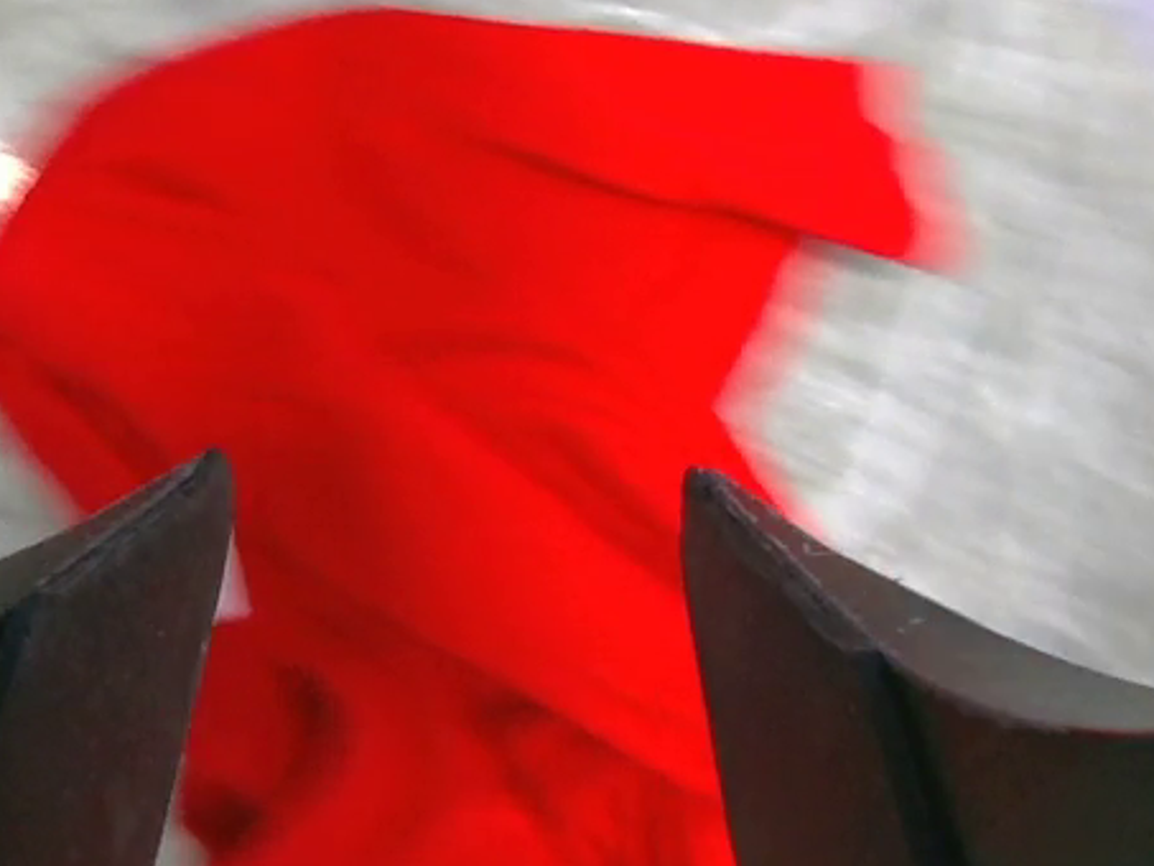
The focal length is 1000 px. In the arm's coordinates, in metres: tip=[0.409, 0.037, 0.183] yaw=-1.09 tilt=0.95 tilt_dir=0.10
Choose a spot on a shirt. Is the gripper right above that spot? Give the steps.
Shirt: at (447, 413)
Where the gripper would land: (222, 412)
Error right in the image ≈ 0.069 m
Error up in the image ≈ -0.001 m
Image right, in the arm's axes = (cos(yaw), sin(yaw)) = (cos(-1.09), sin(-1.09)) = (0.462, -0.887)
Image up, in the arm's axes = (-sin(yaw), cos(yaw)) = (0.887, 0.462)
Move = error right × image right + error up × image up = 0.069 × (0.462, -0.887) + (-0.001) × (0.887, 0.462) = (0.031, -0.062) m
Goal = tip + move = (0.409, 0.037) + (0.031, -0.062) = (0.440, -0.025) m
Length of the move = √(0.031² + (-0.062)²) = 0.069 m
Lined up (within 0.02 m)? 0.069 ≥ 0.02, so no
